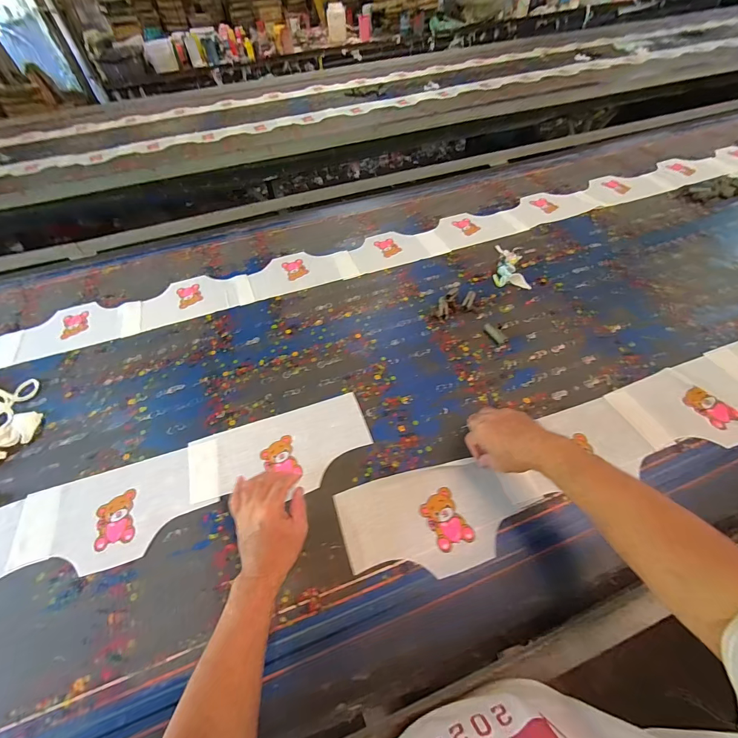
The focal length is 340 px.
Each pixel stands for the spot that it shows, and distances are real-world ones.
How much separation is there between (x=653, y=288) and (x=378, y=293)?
685 millimetres

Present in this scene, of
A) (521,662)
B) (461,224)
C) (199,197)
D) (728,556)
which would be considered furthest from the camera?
(199,197)

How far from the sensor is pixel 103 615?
1.607ft

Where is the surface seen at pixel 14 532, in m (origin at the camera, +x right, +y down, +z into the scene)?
(-0.591, 0.273, 0.566)

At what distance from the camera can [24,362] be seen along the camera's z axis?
2.580 feet

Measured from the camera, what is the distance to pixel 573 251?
3.120ft

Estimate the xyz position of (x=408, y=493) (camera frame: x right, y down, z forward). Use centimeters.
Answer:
(6.7, 21.2, 57.7)

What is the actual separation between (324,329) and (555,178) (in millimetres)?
1002

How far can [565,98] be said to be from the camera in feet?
5.936

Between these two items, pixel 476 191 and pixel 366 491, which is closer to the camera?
pixel 366 491

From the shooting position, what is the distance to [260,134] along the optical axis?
5.163ft

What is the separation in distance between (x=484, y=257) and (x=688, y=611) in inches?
32.42

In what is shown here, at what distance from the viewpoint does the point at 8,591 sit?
51.7cm

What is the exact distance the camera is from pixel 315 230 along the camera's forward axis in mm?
1079

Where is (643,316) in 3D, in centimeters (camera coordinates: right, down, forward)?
(65.0, -12.5, 80.5)

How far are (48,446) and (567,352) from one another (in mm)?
1067

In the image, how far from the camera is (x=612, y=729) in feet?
0.958

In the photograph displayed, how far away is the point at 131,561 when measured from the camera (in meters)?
0.528

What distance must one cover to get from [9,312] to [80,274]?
0.615 feet

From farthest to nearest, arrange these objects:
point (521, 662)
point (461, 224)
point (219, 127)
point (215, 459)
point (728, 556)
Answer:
point (219, 127) → point (461, 224) → point (215, 459) → point (521, 662) → point (728, 556)

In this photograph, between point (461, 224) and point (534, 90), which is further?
point (534, 90)

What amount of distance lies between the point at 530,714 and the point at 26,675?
2.066ft

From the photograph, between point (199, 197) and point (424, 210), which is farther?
point (199, 197)
